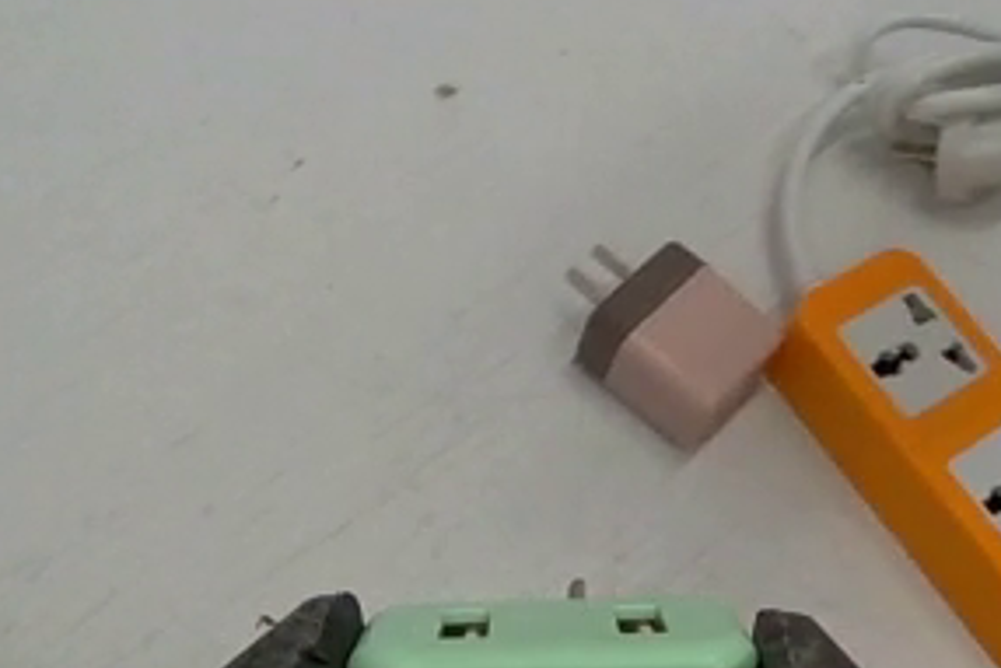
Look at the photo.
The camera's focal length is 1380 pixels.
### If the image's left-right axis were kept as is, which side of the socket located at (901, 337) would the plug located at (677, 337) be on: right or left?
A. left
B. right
A

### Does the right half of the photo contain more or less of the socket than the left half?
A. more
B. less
A

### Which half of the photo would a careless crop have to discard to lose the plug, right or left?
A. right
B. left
A

